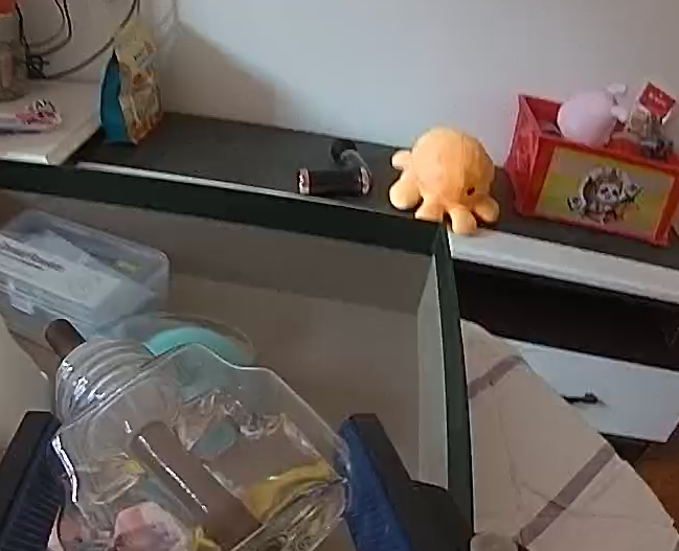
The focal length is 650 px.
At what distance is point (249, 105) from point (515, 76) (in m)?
0.553

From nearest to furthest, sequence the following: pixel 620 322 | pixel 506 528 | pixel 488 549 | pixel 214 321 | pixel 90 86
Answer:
pixel 488 549, pixel 506 528, pixel 214 321, pixel 620 322, pixel 90 86

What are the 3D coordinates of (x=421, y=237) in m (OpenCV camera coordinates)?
(0.040, -0.018, 0.314)

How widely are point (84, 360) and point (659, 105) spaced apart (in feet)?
4.386

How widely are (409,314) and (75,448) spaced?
248 millimetres

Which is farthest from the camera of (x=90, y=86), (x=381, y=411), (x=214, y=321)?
(x=90, y=86)

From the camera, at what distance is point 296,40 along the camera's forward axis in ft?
4.009

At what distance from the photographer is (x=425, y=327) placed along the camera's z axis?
1.003 feet

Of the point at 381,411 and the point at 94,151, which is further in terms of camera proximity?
the point at 94,151

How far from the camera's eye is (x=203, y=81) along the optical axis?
4.208ft

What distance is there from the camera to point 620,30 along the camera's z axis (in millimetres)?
1148

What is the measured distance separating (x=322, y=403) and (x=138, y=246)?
0.113 m

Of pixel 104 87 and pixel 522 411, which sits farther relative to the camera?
pixel 104 87

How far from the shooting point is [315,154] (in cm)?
122.6

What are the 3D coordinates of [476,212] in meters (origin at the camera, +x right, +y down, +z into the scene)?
(0.235, -0.104, 1.079)

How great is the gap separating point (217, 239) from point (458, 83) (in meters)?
1.039

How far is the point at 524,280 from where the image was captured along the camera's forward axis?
110.7 cm

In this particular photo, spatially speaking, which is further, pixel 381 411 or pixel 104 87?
pixel 104 87

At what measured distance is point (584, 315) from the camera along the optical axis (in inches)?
43.09

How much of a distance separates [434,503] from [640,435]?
1.276 metres

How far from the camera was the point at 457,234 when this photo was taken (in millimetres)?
1051

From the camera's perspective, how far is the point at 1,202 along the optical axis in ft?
1.025

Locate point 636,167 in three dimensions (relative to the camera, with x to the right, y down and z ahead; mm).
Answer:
(550, -188, 1078)
